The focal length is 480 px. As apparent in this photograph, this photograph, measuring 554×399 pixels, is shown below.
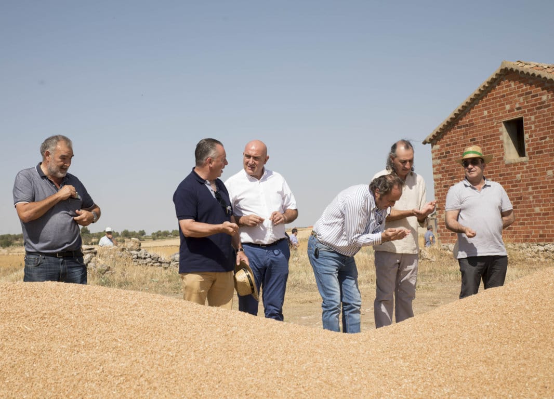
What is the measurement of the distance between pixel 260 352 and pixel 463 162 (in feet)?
10.6

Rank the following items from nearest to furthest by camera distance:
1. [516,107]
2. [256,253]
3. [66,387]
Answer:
[66,387], [256,253], [516,107]

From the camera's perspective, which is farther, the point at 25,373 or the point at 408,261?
the point at 408,261

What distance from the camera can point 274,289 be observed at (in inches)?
177

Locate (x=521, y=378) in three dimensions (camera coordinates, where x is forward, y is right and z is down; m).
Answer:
(2.34, 1.19, 0.87)

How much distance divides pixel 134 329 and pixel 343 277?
227 centimetres

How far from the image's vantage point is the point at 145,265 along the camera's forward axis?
591 inches

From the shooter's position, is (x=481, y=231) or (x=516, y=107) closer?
(x=481, y=231)

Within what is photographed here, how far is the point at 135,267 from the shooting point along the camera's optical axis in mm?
14367

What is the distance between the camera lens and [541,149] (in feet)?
40.4

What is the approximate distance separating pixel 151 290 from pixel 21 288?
27.9 feet

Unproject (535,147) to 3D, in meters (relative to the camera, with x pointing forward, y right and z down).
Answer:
(12.44, 6.68, -1.35)

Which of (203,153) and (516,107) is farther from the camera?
(516,107)

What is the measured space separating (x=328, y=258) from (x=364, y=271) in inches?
377

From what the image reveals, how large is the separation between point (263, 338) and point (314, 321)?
15.9 ft

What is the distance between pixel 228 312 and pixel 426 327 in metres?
1.28

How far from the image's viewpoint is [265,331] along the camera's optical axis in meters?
2.92

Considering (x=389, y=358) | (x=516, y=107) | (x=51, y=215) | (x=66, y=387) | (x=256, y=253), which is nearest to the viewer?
(x=66, y=387)

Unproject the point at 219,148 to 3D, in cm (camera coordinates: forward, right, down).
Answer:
(404, -48, -43)

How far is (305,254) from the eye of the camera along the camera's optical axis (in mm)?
19141

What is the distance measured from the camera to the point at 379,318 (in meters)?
4.64

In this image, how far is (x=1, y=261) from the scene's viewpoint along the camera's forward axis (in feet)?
75.8

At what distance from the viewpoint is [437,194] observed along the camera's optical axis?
48.7ft
